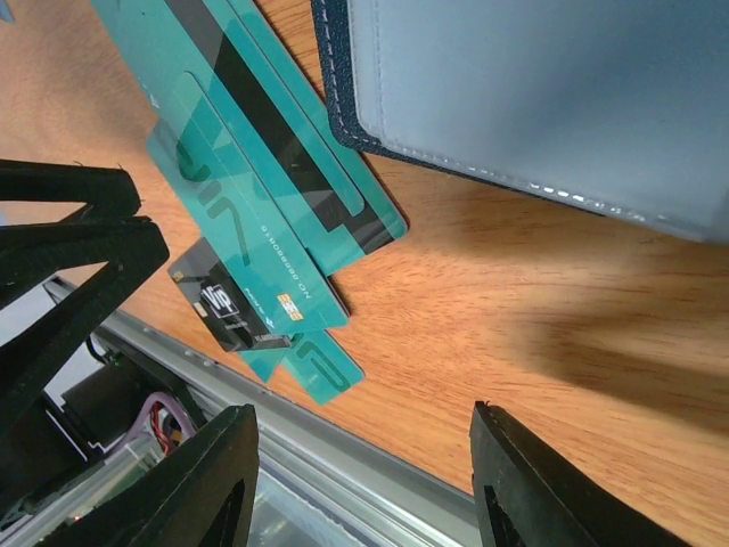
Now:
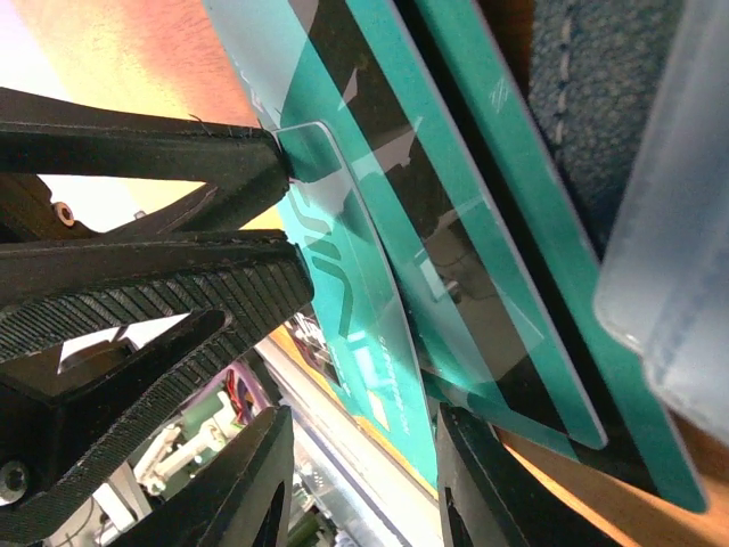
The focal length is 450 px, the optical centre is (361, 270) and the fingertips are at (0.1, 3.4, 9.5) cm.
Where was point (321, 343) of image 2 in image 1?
[228, 305]
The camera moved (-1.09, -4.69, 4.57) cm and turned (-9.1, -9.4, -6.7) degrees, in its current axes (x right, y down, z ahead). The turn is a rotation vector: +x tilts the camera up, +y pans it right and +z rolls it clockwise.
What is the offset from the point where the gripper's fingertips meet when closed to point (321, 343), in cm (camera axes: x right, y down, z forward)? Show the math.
In image 1: (228, 305)
Lens distortion: small
With the camera's turn undone = (228, 305) rotated by (9.1, 9.4, 6.7) degrees = (306, 222)
Disparity in y = 222 - 343 = -121 px
Pixels from centre = 222 - 270 = -48 px
Depth = (focal length * move down - pixels from centre * move ahead) / disparity = (450 * (-4.69) - (-48) * 4.57) / (-121) = (-2110.5 - (-219.36)) / (-121) = -1891.14 / (-121) = 15.6 cm
Right of the camera = (x - centre x) * depth / focal length = (321 - 361) * 15.6 / 450 = -1.4 cm
Down from the camera = (y - centre y) * depth / focal length = (343 - 270) * 15.6 / 450 = 2.5 cm
From the fingertips = (right, down, depth) - fingertips = (-1.4, 2.5, 15.6) - (0.1, 3.4, 9.5) = (-1.5, -0.9, 6.1) cm
Between the fingers? no
